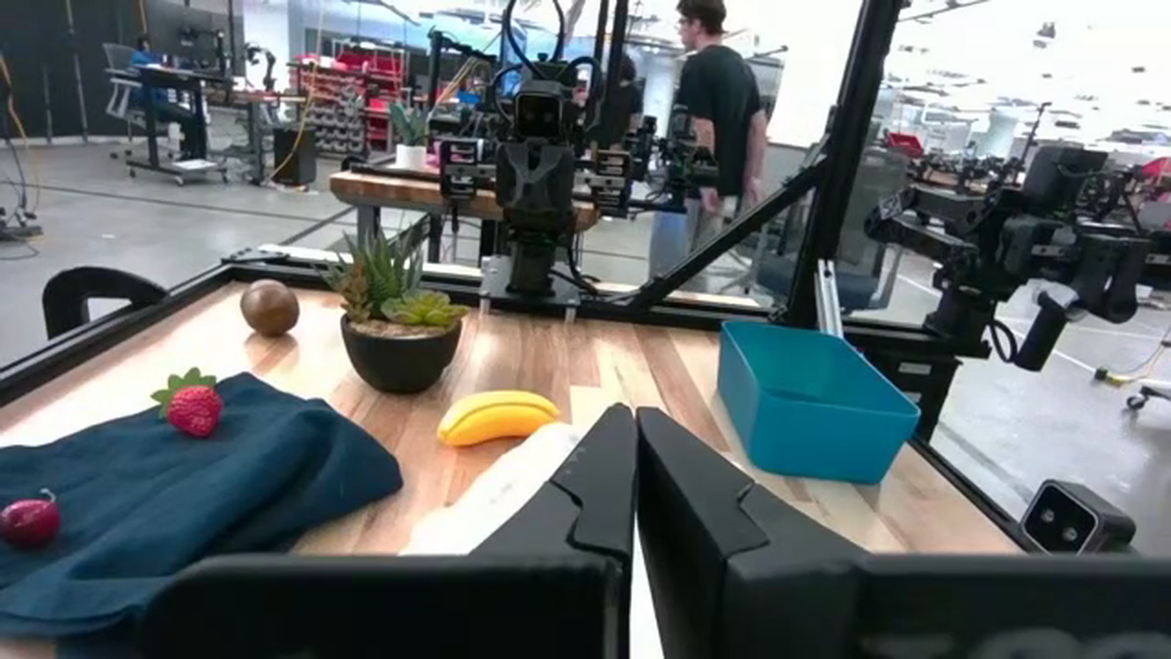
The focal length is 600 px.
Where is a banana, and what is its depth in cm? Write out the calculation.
Position in the image: (489, 414)
Edges: (440, 424), (556, 406)
Apparent size = √((556 − 440)² + (424 − 406)²) = 117 px
True size ≈ 9.1 cm
Depth = focal length × true size ÷ apparent size = 600 × 9.1 ÷ 117 = 46.7 cm
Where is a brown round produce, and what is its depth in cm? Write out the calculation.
Position in the image: (269, 308)
Edges: (249, 286), (290, 328)
Apparent size = √((290 − 249)² + (328 − 286)²) = 59 px
True size ≈ 5.6 cm
Depth = focal length × true size ÷ apparent size = 600 × 5.6 ÷ 59 = 56.9 cm
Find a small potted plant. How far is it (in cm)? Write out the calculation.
Position in the image: (399, 321)
Edges: (351, 263), (438, 376)
Apparent size = √((438 − 351)² + (376 − 263)²) = 143 px
True size ≈ 12.3 cm
Depth = focal length × true size ÷ apparent size = 600 × 12.3 ÷ 143 = 51.6 cm
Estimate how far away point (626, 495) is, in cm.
7.2
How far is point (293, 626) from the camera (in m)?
0.036
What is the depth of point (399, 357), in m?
0.500
